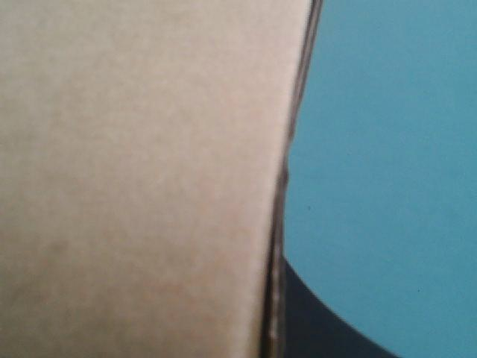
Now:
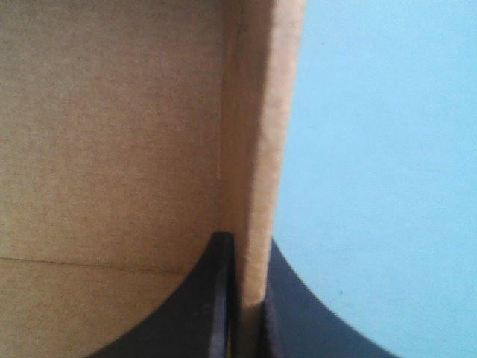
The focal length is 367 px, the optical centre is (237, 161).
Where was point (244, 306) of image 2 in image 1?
moved
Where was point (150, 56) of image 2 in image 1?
out of view
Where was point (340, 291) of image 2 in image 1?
[310, 208]
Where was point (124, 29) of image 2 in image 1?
out of view
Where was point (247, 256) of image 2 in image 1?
moved
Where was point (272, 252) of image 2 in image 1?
on the gripper
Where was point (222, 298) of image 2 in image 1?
on the gripper
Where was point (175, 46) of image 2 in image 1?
out of view
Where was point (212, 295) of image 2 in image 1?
on the gripper
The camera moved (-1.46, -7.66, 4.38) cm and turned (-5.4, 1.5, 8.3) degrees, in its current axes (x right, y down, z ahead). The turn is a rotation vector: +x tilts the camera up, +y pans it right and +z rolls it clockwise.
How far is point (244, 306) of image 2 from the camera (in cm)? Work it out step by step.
In image 1: it moved, so can't triangulate
Depth ≈ 8.9 cm
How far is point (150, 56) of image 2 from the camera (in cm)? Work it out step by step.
In image 1: out of view, so can't triangulate
Depth ≈ 17.9 cm
